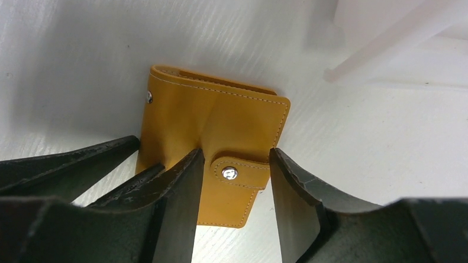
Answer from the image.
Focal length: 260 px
### what's the forward distance to the orange-tan leather-like card holder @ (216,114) from the fingertips along the approach axis
No need to be exact.
12 mm

### Relative to my fingertips, how far to the side is the orange-tan leather-like card holder? No need to be exact.
11 mm left

